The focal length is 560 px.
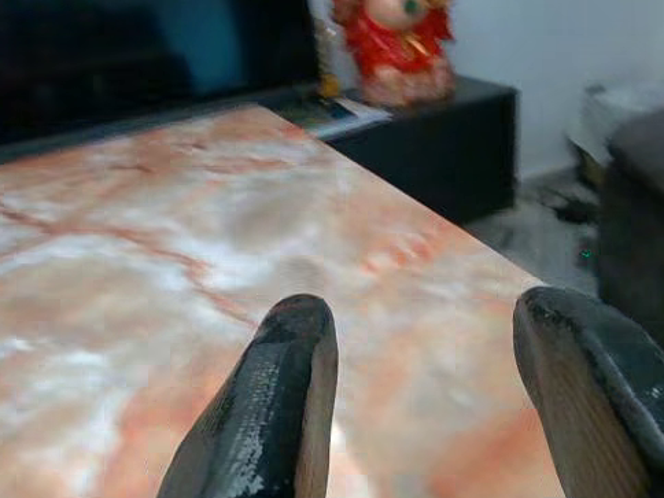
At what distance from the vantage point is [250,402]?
65mm

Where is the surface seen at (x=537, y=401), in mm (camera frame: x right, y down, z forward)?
(36, 27, 94)

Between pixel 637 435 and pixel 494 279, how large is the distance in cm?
31.7

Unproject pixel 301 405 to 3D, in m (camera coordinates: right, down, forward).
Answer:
(-0.004, 0.019, 0.065)

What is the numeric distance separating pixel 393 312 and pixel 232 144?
486 millimetres

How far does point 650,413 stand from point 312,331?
0.149 ft

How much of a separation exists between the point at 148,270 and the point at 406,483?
29.8cm

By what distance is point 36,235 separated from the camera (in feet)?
1.854

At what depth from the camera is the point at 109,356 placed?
35.7 cm

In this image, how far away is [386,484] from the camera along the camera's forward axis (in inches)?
9.31

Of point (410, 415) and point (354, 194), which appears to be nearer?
point (410, 415)

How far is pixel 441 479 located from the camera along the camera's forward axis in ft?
0.770

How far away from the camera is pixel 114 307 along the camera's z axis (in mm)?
411

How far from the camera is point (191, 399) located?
30.7 centimetres

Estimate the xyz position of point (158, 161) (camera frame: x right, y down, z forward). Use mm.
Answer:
(-232, -116, 753)

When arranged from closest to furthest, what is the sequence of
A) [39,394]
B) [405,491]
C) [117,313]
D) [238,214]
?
[405,491] < [39,394] < [117,313] < [238,214]

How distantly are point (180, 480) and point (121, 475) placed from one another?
0.788 ft

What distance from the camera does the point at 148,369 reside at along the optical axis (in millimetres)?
337

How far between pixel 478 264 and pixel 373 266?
0.075 m

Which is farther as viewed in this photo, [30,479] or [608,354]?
[30,479]

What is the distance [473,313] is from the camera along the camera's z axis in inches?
13.22

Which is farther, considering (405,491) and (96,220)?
(96,220)

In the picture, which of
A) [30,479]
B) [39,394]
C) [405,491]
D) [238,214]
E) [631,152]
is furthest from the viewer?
[631,152]
